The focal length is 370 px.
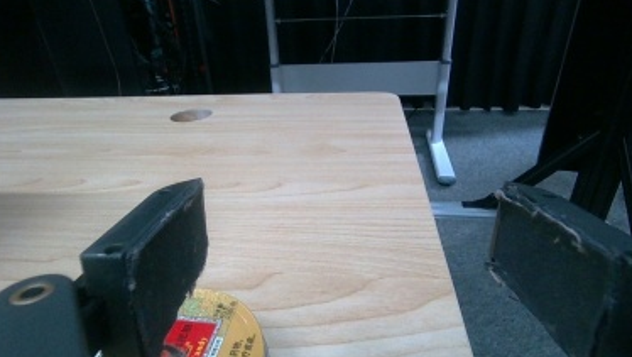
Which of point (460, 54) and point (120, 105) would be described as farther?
point (460, 54)

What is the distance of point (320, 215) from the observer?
0.24 meters

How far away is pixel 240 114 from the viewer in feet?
1.43

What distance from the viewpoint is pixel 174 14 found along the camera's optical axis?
168.1cm

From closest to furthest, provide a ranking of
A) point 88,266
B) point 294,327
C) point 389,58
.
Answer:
point 88,266
point 294,327
point 389,58

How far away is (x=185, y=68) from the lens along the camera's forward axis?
1783 mm

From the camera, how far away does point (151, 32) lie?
167.6 cm

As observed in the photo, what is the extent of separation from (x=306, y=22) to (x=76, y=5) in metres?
0.94

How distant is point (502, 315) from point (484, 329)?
0.07m

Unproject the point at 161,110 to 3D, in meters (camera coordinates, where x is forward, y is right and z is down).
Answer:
(0.461, -0.195, -0.085)

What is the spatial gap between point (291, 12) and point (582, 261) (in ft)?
6.16

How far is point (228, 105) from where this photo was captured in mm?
463

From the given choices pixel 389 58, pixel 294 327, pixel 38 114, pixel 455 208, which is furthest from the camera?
pixel 389 58

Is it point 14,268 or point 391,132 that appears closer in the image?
point 14,268

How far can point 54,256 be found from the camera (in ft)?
0.71

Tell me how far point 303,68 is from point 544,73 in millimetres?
1272

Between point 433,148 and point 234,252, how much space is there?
149.2 cm

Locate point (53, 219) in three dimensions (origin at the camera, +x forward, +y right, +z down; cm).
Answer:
(25.2, -18.3, 2.8)

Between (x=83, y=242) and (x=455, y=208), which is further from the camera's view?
(x=455, y=208)

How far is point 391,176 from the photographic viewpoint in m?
0.29

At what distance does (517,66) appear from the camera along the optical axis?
186.2 cm

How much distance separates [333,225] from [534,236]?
6.35 inches

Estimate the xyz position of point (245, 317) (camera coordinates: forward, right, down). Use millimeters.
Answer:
(143, -28, 55)
